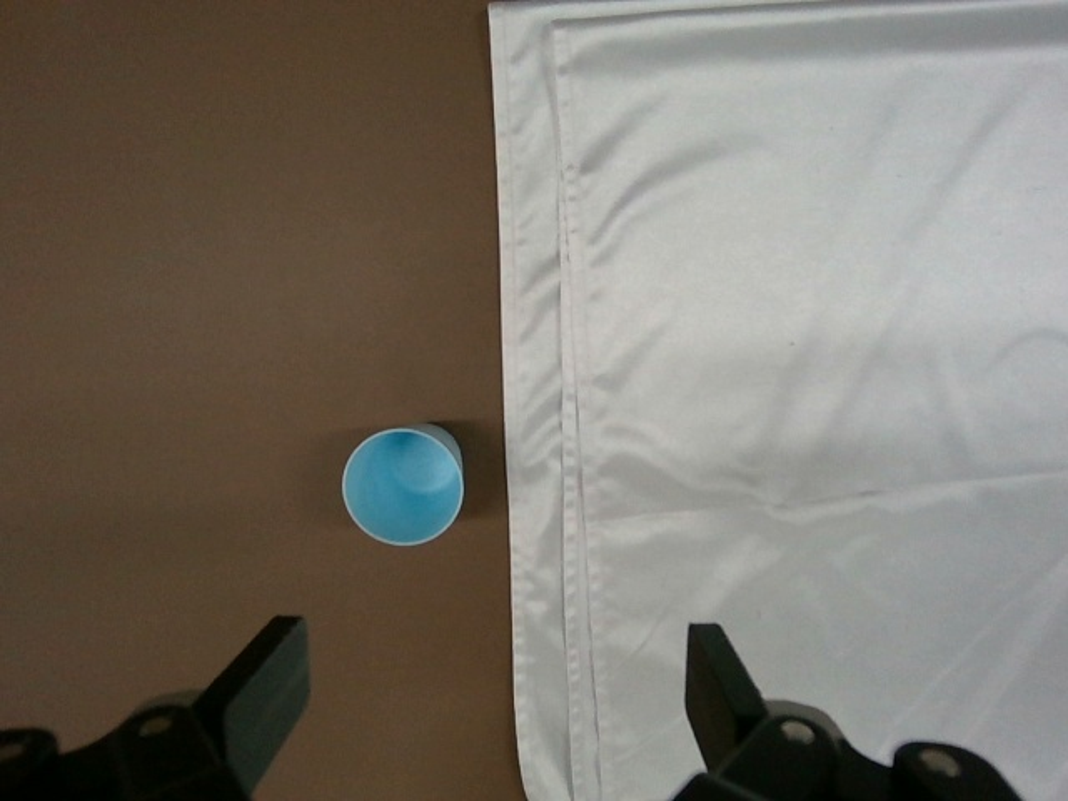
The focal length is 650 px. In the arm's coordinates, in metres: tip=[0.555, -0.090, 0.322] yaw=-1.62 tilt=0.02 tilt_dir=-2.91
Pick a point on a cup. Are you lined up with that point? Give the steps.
Cup: at (404, 486)
Where the gripper would land: (523, 442)
Gap right in the picture: about -0.091 m
Gap up in the picture: about -0.031 m
Picture right, in the arm's axes = (cos(yaw), sin(yaw)) = (cos(-1.62), sin(-1.62)) = (-0.049, -0.999)
Picture up, in the arm's axes = (-sin(yaw), cos(yaw)) = (0.999, -0.049)
Move = gap right * picture right + gap up * picture up = -0.091 * (-0.049, -0.999) + (-0.031) * (0.999, -0.049) = (-0.027, 0.092) m
New position = tip + move = (0.555, -0.090) + (-0.027, 0.092) = (0.528, 0.002) m
Length of the move = sqrt((-0.027)^2 + 0.092^2) = 0.096 m
Lined up (within 0.02 m)? 0.096 >= 0.02, so no
